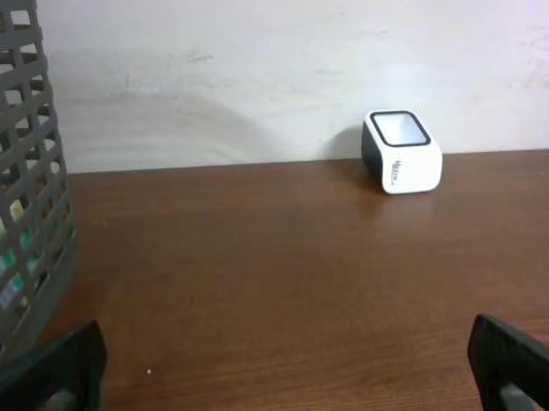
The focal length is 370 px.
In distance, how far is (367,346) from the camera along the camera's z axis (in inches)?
11.80

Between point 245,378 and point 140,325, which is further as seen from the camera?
point 140,325

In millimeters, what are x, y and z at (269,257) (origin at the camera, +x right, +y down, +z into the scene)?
(-5, 57, 405)

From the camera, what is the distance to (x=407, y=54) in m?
0.57

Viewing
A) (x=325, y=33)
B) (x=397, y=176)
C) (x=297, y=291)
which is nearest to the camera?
(x=297, y=291)

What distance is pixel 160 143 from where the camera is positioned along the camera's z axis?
608 millimetres

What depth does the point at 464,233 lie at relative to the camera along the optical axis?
1.430 ft

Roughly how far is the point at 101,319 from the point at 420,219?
37.4 cm

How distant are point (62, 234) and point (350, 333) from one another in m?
0.28

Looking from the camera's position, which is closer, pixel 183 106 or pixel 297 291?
pixel 297 291

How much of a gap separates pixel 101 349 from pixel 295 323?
0.803ft

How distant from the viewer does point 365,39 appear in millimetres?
554

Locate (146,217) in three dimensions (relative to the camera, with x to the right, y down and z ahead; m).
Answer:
(-0.163, 0.015, 0.483)

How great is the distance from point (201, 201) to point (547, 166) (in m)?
0.57

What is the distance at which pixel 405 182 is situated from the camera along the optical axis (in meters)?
0.52

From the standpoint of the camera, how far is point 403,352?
293 millimetres

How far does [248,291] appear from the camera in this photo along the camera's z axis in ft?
1.18

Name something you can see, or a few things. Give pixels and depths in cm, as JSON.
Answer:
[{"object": "scanner", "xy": [402, 151], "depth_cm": 50.2}]
